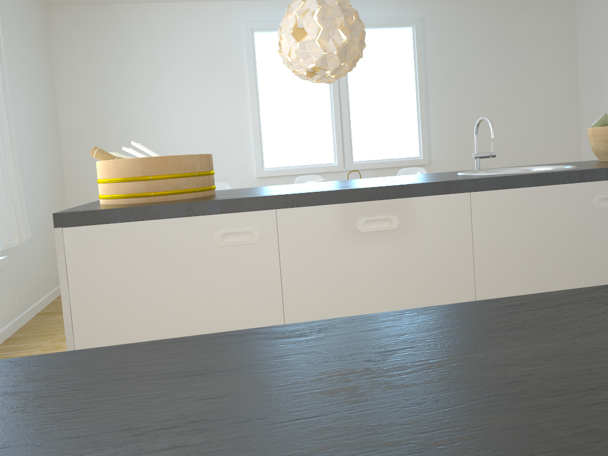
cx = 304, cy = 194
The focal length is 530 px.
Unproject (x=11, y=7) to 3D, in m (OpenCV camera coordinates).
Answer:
(-2.29, -1.47, 4.12)

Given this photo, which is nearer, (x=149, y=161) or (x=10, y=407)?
(x=10, y=407)

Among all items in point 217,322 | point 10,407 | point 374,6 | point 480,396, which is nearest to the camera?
point 480,396

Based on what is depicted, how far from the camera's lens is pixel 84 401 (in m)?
0.22

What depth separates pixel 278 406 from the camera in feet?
0.67

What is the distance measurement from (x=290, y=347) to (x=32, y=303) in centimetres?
438

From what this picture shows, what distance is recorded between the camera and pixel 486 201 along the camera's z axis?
1617mm

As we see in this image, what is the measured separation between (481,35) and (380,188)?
16.1 ft

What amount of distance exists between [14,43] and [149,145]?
1.53 metres

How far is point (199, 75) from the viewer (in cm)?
533

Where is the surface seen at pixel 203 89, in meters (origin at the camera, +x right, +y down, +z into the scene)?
(-1.02, -1.07, 5.34)

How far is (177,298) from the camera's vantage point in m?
1.48

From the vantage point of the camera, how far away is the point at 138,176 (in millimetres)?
1580

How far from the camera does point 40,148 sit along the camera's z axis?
453 cm

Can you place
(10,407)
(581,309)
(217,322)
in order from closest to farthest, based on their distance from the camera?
1. (10,407)
2. (581,309)
3. (217,322)

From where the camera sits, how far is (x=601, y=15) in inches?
221

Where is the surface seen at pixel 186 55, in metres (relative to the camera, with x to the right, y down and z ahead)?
(-1.18, -1.40, 5.30)

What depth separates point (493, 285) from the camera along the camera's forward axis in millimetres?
1637

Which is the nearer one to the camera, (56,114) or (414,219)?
(414,219)

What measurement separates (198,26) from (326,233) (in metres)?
4.33

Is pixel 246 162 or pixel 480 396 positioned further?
pixel 246 162

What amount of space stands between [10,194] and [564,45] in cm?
577

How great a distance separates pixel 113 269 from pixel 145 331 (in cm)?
19
